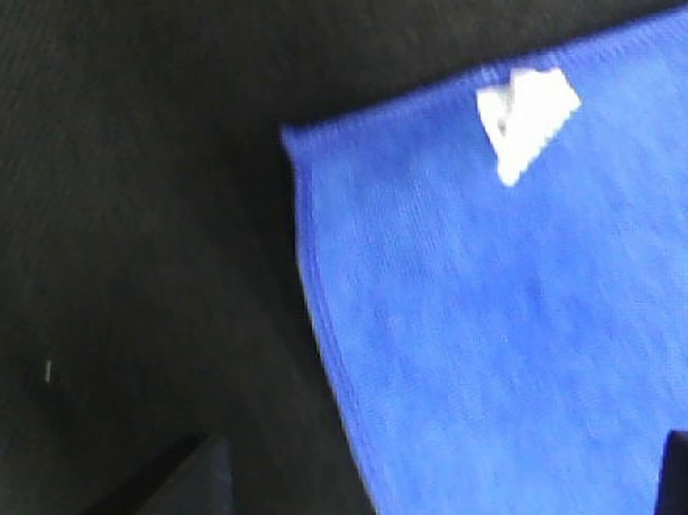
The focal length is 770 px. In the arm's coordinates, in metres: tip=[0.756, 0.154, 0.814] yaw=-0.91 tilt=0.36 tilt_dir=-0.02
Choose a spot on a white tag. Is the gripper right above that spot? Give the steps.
White tag: pixel (521, 113)
Spot straight below the gripper: (369, 386)
Gap right in the image ≈ 0.040 m
Gap up in the image ≈ 0.069 m
Image right, in the arm's axes = (cos(yaw), sin(yaw)) = (cos(-0.91), sin(-0.91)) = (0.614, -0.790)
Image up, in the arm's axes = (-sin(yaw), cos(yaw)) = (0.790, 0.614)
Move = gap right × image right + gap up × image up = 0.040 × (0.614, -0.790) + 0.069 × (0.790, 0.614) = (0.079, 0.011) m
New position = tip + move = (0.756, 0.154) + (0.079, 0.011) = (0.835, 0.165) m
Distance to move = √(0.079² + 0.011²) = 0.080 m
Lined up (within 0.02 m)? 0.080 ≥ 0.02, so no
